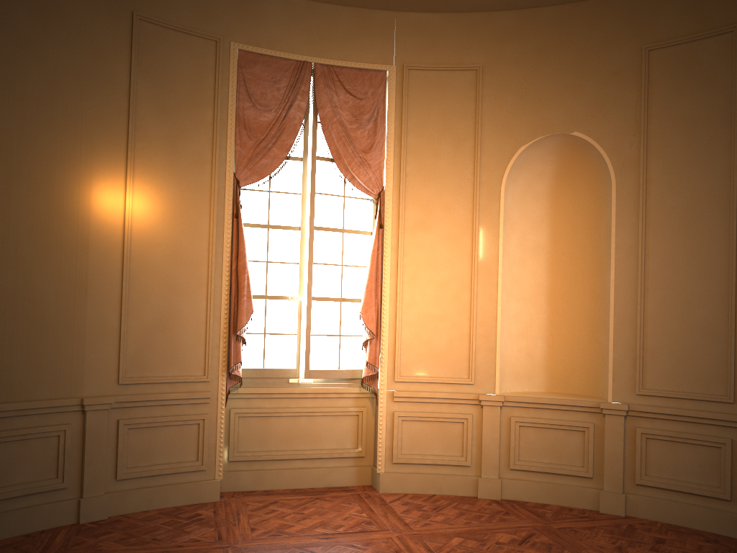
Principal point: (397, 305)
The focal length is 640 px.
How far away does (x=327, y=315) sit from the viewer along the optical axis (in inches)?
223

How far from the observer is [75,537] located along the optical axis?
4.24 m

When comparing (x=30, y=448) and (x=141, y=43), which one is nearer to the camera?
(x=30, y=448)

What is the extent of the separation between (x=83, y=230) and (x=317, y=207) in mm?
1900

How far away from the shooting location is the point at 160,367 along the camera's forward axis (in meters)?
4.96

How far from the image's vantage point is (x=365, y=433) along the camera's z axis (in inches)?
230

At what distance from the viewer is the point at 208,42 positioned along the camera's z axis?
204 inches

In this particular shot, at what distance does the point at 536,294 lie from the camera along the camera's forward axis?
19.3 ft

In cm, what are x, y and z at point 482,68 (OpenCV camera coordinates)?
(75, -210, 564)

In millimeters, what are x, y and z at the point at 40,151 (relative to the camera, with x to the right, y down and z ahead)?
(-2446, -1057, 4369)

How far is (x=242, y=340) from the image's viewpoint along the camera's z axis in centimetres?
522

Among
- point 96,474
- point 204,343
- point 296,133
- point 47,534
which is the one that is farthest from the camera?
point 296,133

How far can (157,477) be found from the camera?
4950 mm

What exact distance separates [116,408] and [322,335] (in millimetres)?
1761

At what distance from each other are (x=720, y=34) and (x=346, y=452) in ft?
14.9

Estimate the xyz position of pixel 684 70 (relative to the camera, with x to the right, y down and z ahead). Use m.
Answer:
(2.24, -1.84, 5.00)

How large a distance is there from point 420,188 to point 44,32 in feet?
9.98

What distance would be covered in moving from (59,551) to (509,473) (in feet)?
11.2

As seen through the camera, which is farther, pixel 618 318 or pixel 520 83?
pixel 520 83

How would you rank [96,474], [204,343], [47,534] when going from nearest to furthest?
1. [47,534]
2. [96,474]
3. [204,343]

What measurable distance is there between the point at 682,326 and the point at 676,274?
1.33ft

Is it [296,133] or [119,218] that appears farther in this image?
[296,133]

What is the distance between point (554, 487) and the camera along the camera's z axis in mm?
5346
